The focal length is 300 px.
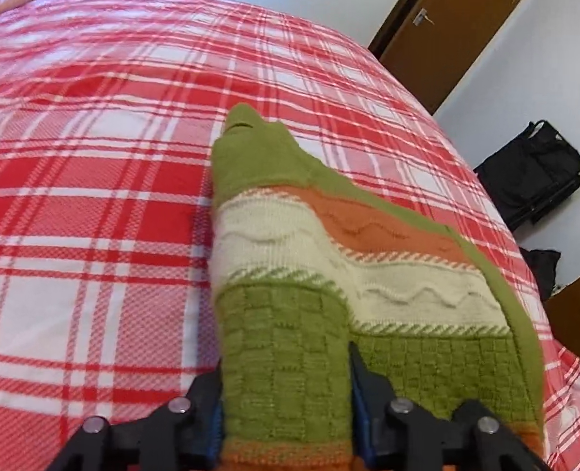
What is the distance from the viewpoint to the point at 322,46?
21.65 inches

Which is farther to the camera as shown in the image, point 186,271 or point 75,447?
point 186,271

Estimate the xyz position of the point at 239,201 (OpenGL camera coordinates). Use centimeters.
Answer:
(-2.3, 1.5, -13.1)

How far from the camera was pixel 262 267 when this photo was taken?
10.3 cm

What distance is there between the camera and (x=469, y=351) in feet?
0.440

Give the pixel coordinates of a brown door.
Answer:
(450, 17)

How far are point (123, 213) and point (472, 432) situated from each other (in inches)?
7.27

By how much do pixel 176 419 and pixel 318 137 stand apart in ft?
0.891

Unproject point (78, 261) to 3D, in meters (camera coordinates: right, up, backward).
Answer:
(-0.106, -0.010, -0.121)

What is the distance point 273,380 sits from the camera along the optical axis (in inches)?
3.06

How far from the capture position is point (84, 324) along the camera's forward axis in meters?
0.105

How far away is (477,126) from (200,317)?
9.004 feet

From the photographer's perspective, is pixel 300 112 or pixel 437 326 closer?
pixel 437 326

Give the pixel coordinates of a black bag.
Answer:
[537,172]

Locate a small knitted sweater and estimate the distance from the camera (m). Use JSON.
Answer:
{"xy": [300, 283], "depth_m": 0.101}

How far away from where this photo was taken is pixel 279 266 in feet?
0.342

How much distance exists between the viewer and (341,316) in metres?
0.103

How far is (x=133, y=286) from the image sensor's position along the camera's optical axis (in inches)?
4.98

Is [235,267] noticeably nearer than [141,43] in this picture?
Yes

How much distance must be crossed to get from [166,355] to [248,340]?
52mm
